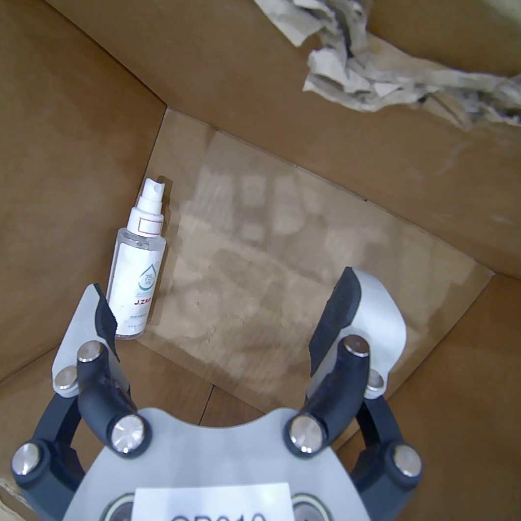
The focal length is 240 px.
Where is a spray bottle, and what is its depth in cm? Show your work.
Position in the image: (137, 267)
Edges: (113, 254), (162, 264)
Size in pixels = √((162 − 113)² + (264 − 254)²) = 50 px
Real size ≈ 4.0 cm
Distance = focal length × real size / size in pixels = 240 × 4.0 / 50 = 19.2 cm
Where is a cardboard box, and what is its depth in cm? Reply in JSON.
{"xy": [44, 147], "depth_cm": 11.3}
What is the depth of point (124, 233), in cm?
19.2
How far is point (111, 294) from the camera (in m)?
0.206
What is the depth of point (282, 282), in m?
0.202
